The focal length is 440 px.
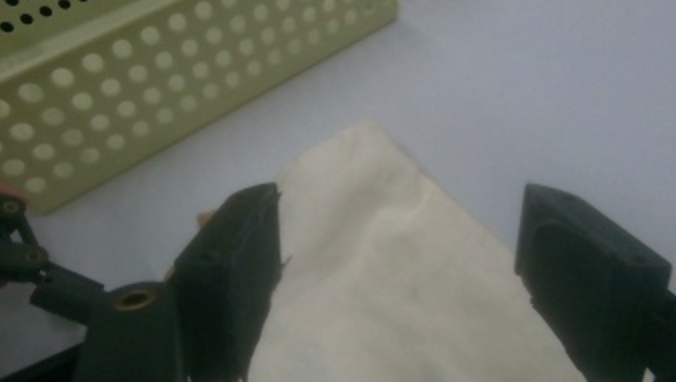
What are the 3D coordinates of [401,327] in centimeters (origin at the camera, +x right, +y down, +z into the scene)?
(2.7, 5.7, 18.2)

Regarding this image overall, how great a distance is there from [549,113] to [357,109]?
0.111 meters

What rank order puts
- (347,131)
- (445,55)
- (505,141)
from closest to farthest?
(505,141), (347,131), (445,55)

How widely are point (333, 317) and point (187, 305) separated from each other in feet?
0.415

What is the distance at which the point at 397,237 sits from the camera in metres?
0.208

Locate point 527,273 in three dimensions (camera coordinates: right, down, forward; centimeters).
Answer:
(4.1, 1.8, 9.2)

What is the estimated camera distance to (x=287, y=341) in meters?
0.186

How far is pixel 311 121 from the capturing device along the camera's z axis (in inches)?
10.48

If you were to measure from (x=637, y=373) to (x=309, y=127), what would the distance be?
0.217 meters

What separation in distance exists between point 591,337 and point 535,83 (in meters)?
0.219

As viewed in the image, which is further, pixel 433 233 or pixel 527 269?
pixel 433 233

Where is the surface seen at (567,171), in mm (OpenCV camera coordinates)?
(116, -10, 214)

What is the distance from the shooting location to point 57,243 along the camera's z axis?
240 mm

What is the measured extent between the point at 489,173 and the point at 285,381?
0.456 feet

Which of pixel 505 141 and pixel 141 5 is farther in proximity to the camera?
pixel 141 5

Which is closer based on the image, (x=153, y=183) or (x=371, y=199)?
(x=371, y=199)

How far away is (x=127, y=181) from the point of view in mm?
260

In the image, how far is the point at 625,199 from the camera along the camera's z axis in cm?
19.9

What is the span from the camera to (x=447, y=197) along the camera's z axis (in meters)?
0.216

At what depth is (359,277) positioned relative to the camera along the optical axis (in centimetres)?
19.8

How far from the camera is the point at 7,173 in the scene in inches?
8.84

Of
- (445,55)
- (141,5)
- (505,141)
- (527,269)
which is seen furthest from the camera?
(141,5)

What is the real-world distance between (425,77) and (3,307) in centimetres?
26.1
